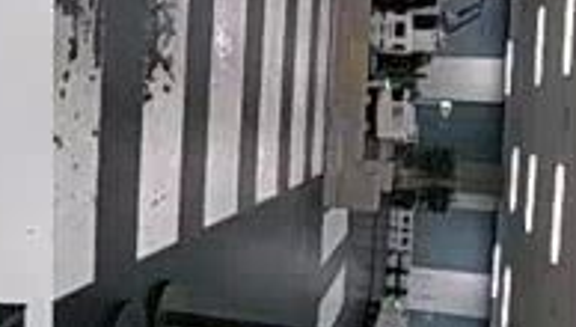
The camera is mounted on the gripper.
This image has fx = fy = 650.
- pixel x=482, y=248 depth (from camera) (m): 13.59
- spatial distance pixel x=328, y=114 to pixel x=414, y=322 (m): 8.57
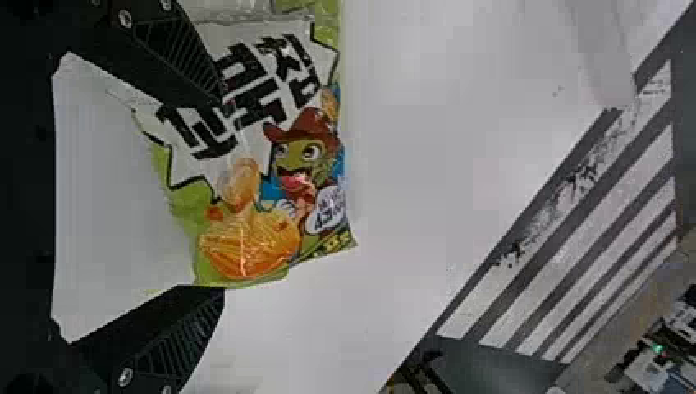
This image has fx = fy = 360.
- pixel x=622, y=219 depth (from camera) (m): 3.18
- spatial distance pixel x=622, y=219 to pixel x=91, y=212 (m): 3.93
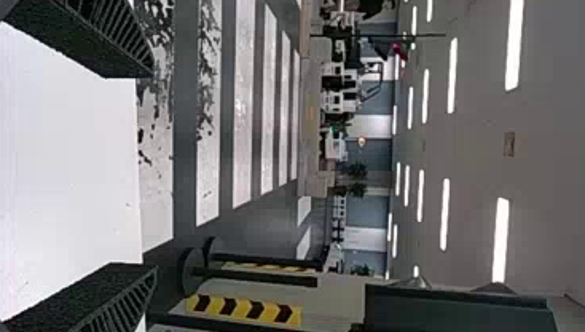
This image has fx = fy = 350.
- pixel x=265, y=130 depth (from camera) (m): 4.18
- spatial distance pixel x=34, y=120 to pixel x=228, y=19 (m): 2.79
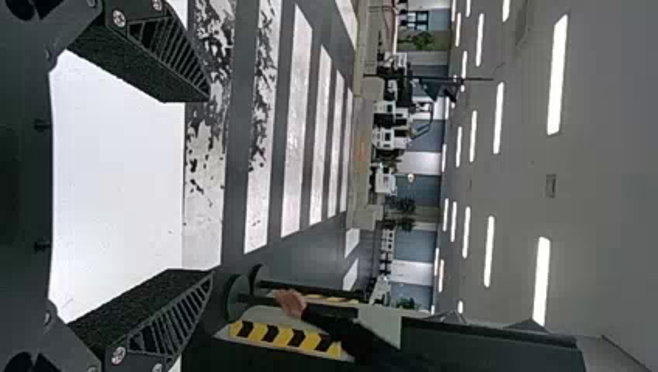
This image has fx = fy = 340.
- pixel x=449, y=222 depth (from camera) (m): 11.35
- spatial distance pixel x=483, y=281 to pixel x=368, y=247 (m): 4.81
